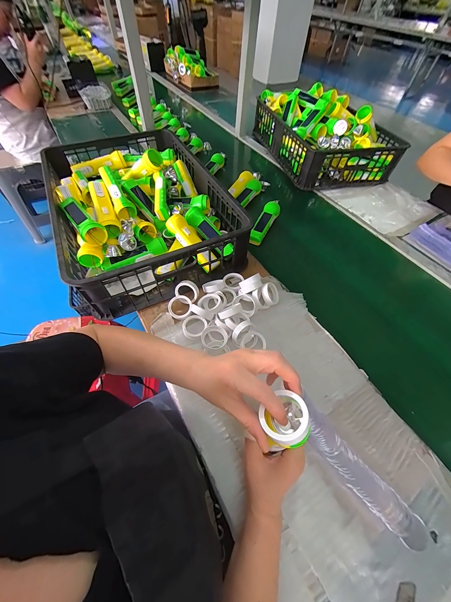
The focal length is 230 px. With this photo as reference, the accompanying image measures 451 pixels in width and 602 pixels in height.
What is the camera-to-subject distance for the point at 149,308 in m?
0.509

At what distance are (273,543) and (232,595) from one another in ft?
0.217

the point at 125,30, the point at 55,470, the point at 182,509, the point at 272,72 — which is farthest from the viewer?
the point at 272,72

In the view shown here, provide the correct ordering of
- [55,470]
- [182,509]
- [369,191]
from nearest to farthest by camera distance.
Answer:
[55,470] → [182,509] → [369,191]

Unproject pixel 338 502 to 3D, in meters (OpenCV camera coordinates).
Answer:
(0.171, 0.305, 0.346)

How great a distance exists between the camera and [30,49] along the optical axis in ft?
1.982

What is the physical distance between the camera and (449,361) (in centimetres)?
64.0

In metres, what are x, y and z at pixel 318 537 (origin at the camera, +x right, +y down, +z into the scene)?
(0.132, 0.334, 0.323)

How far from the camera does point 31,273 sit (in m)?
1.341

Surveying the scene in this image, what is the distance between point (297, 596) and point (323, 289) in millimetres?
709

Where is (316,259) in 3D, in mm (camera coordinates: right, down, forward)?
(312, -144, 788)

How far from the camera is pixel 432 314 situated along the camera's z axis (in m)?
0.676

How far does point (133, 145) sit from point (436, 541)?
104.3cm

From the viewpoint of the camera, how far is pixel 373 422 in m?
0.404

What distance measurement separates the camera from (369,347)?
0.754 metres

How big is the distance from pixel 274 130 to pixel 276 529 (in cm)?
104.9

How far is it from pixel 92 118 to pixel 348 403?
1.148 metres

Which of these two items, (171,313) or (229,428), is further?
(171,313)

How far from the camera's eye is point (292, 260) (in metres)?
0.791

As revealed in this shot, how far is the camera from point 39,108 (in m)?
0.827

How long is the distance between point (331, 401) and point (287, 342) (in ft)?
0.433

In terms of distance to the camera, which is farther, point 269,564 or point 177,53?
point 177,53

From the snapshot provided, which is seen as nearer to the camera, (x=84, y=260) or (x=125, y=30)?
(x=84, y=260)
